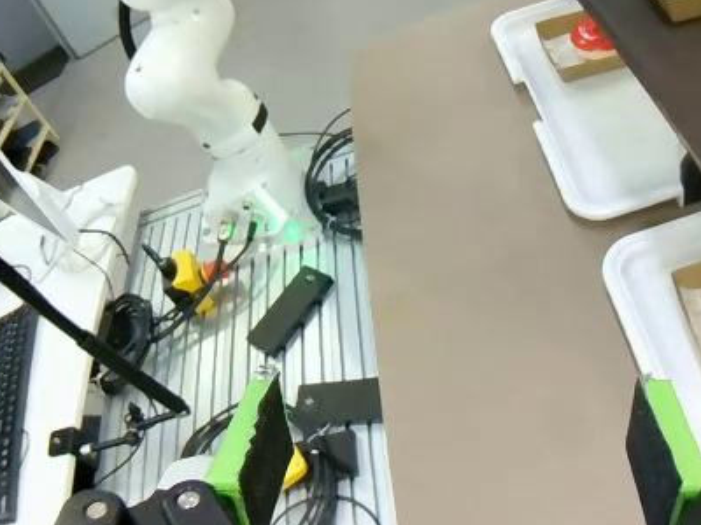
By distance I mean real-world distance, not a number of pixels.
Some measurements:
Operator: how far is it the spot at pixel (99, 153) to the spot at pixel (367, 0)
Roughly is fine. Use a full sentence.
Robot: As the crow flies, the spot at pixel (99, 153) to the spot at pixel (367, 0) is 161 centimetres.
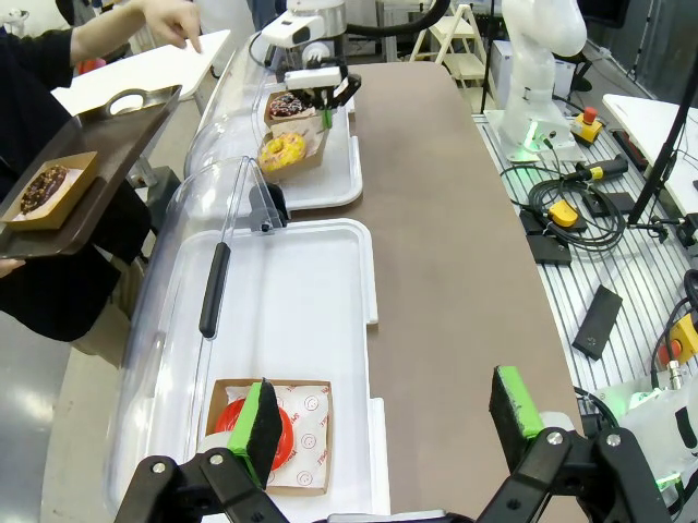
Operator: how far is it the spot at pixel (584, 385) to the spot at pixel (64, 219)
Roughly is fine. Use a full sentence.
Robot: As the crow flies, the spot at pixel (584, 385) to the spot at pixel (64, 219) is 80 centimetres.
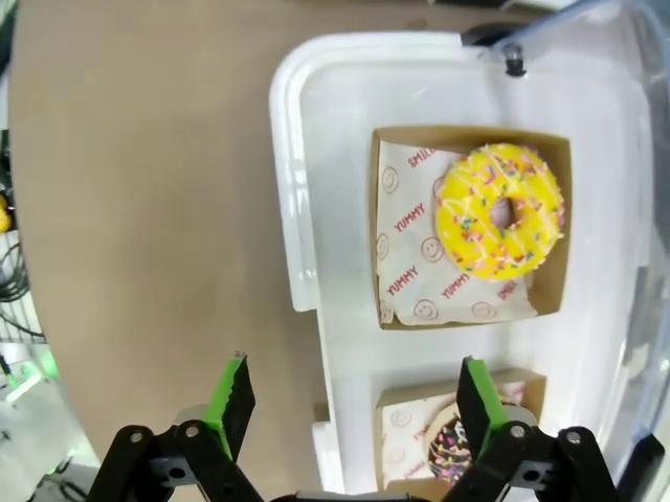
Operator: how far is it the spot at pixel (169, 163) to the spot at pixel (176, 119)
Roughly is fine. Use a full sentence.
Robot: As the crow flies, the spot at pixel (169, 163) to the spot at pixel (176, 119) is 3 centimetres.
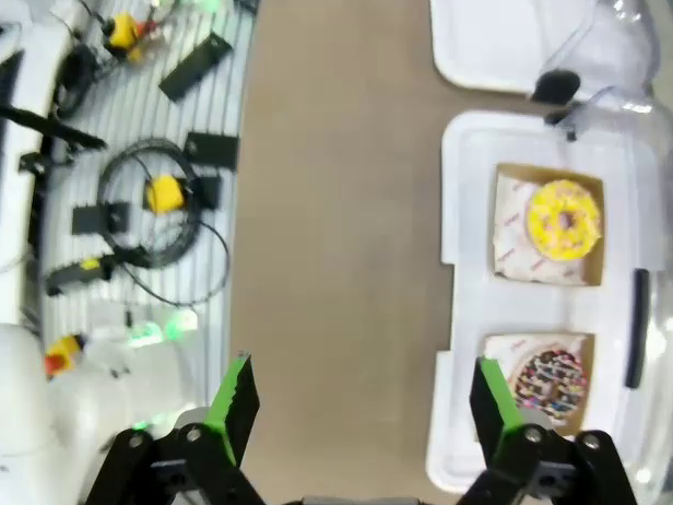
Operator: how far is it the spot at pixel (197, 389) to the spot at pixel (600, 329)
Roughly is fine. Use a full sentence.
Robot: As the crow flies, the spot at pixel (197, 389) to the spot at pixel (600, 329) is 63 centimetres.
